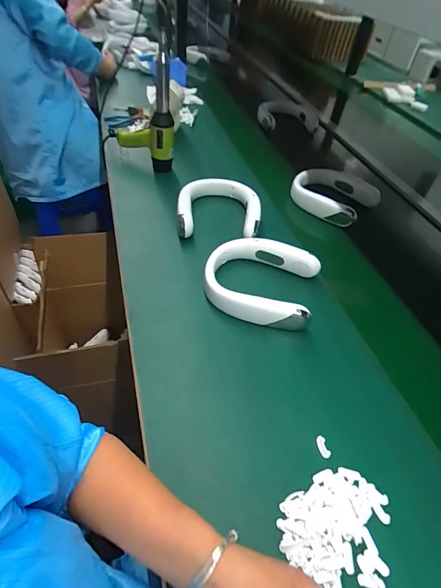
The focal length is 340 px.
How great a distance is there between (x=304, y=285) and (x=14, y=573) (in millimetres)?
567

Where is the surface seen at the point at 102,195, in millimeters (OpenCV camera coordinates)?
(-404, -338, 1156)

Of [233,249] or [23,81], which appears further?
[23,81]

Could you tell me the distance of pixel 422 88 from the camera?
1315 mm

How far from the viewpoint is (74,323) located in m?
1.163

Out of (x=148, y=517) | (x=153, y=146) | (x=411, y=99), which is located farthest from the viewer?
(x=411, y=99)

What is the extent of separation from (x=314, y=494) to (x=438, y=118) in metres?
1.420

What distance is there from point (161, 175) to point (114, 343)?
0.431m

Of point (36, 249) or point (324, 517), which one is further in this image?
point (36, 249)

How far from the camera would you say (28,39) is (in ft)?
2.458

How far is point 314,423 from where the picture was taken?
48.4 centimetres

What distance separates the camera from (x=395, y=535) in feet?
1.311

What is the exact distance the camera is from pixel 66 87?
927mm

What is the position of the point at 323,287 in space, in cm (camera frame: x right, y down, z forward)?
(20.6, -1.3, 67.3)

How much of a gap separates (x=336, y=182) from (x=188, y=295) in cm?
55.0

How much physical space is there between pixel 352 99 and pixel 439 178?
52.0cm

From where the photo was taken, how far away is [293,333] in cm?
57.6

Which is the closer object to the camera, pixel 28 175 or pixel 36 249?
pixel 36 249

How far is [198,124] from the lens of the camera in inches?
39.75

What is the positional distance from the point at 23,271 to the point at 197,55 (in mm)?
939

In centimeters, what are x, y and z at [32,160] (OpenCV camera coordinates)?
(-55.7, -39.7, 100.2)

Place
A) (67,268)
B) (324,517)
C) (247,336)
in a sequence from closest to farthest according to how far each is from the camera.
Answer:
(324,517) → (247,336) → (67,268)

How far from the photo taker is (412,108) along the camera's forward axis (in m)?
1.220
